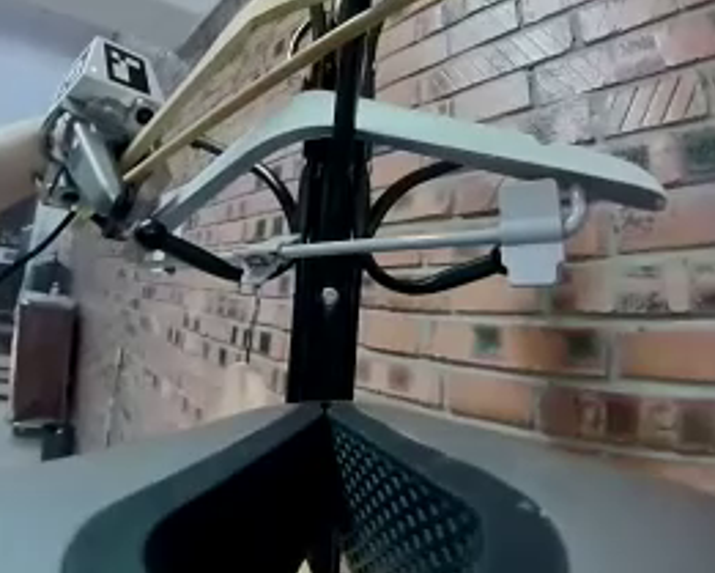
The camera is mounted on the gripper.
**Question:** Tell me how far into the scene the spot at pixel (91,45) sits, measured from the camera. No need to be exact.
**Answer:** Approximately 30 centimetres.

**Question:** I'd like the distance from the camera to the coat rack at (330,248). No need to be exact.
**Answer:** Approximately 25 centimetres.

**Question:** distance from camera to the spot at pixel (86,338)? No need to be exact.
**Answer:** Approximately 249 centimetres.

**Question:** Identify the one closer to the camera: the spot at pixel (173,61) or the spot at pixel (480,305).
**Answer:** The spot at pixel (480,305).

